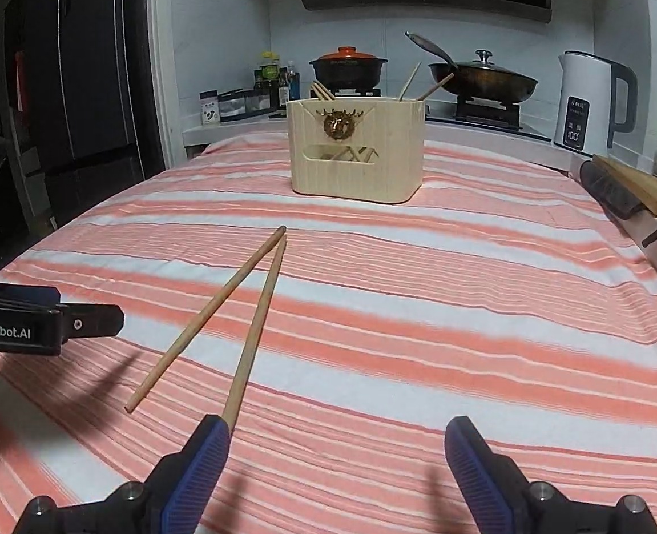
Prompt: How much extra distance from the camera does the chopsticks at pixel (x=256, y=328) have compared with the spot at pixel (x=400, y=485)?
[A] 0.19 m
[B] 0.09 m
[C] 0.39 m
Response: B

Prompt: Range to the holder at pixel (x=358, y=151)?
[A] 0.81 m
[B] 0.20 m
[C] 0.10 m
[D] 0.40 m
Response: D

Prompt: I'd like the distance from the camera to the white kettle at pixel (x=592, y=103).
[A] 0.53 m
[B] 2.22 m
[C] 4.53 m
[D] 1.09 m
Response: A

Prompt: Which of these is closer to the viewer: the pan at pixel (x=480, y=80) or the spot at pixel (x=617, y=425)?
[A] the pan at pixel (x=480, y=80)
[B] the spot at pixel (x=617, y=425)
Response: B

